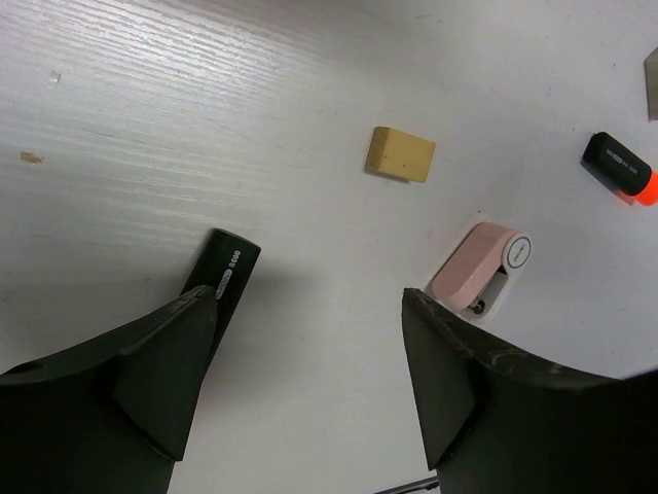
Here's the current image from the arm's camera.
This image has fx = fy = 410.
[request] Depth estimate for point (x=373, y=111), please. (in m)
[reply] 0.201 m
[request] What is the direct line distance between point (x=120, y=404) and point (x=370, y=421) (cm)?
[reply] 22.3 cm
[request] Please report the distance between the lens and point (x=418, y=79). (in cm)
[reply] 20.8 cm
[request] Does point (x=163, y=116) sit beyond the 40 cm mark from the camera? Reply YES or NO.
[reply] NO
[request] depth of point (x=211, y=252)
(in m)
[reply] 0.176 m
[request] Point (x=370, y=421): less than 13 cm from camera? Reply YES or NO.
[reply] NO
